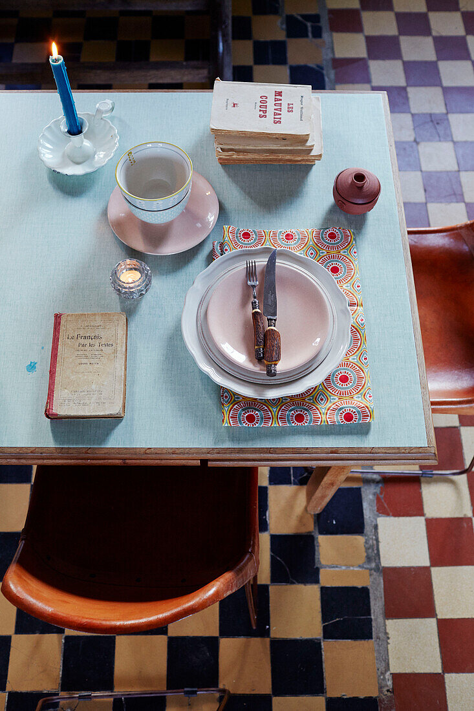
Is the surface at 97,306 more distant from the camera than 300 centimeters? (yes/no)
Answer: no
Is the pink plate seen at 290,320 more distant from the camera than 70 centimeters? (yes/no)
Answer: yes
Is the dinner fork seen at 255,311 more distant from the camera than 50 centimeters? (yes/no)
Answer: yes
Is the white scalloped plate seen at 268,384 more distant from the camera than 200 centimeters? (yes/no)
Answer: no
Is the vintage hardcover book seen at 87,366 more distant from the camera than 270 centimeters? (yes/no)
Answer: no
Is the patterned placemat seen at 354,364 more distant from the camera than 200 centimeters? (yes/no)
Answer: no
